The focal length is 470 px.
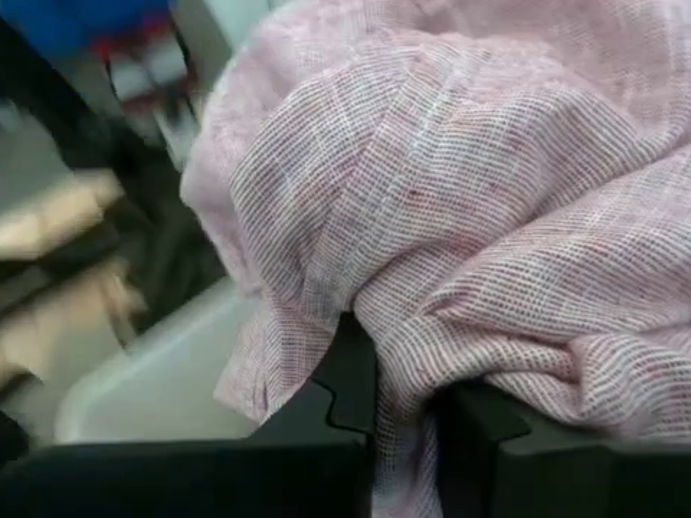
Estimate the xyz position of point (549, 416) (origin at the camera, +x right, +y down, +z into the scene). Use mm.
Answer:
(29, 22, 64)

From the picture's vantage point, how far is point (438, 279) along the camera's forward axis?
8.6 centimetres

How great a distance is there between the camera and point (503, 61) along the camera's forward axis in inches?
3.63

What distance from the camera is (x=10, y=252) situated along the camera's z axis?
0.61 metres

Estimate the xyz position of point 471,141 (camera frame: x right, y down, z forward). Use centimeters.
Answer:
(2.3, -2.1, 8.4)

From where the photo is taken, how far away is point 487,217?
86 mm

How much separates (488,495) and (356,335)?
0.04 meters

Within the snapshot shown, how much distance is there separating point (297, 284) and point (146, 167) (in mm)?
521

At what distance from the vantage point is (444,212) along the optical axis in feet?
0.28

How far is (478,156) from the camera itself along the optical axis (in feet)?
0.28

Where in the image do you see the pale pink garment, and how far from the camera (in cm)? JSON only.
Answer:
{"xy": [539, 216], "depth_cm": 8.8}

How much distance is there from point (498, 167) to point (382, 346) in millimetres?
39

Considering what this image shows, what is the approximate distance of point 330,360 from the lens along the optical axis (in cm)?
8.2

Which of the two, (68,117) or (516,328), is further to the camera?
(68,117)

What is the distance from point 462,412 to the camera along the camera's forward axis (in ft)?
0.23

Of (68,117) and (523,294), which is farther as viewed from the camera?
(68,117)
